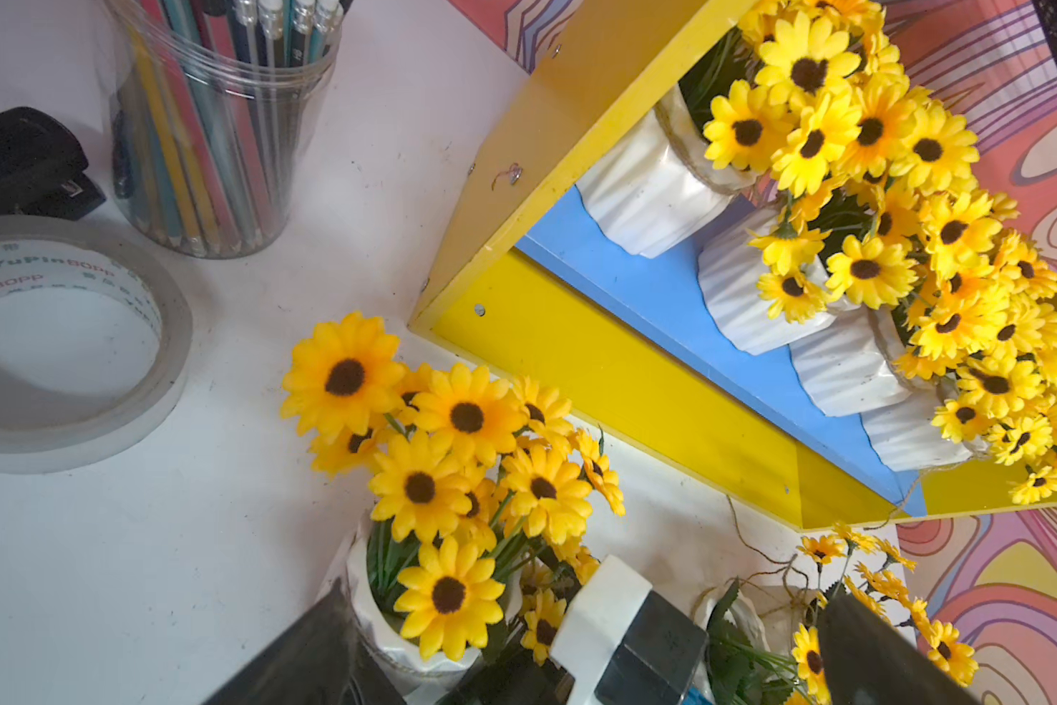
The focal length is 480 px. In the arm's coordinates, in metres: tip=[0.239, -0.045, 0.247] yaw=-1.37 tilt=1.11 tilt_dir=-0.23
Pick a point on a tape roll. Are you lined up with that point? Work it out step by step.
Tape roll: at (34, 343)
Where the gripper would land if it went straight down: (426, 619)
Offset right in the picture ≈ -0.141 m
Offset up in the picture ≈ 0.109 m
Picture right, in the arm's axes = (cos(yaw), sin(yaw)) = (cos(-1.37), sin(-1.37)) = (0.199, -0.980)
Picture up, in the arm's axes = (-sin(yaw), cos(yaw)) = (0.980, 0.199)
Move = offset right × picture right + offset up × picture up = -0.141 × (0.199, -0.980) + 0.109 × (0.980, 0.199) = (0.079, 0.160) m
Goal = tip + move = (0.239, -0.045) + (0.079, 0.160) = (0.318, 0.115) m
Distance to move = √(0.079² + 0.160²) = 0.178 m
Lined up (within 0.02 m)? 0.178 ≥ 0.02, so no
